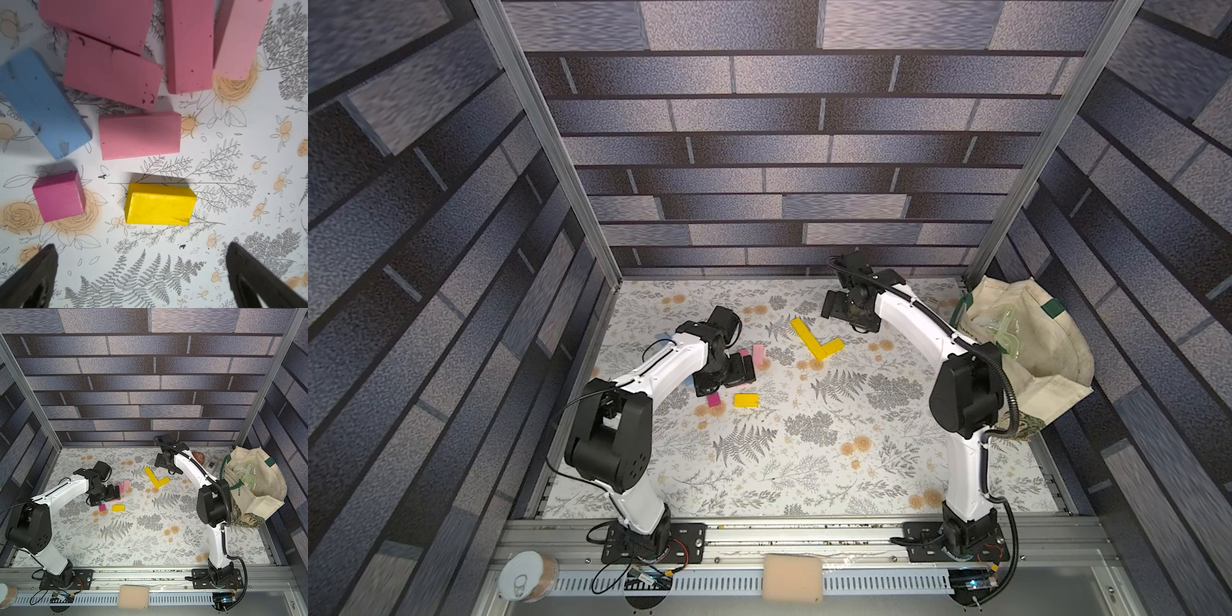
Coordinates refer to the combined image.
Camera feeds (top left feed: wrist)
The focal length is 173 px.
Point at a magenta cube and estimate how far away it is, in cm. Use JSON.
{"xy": [58, 195], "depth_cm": 12.7}
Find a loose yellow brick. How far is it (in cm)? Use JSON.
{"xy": [160, 205], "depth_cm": 14.8}
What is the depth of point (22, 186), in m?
0.14
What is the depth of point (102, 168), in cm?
14.4
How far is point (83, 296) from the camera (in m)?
0.18
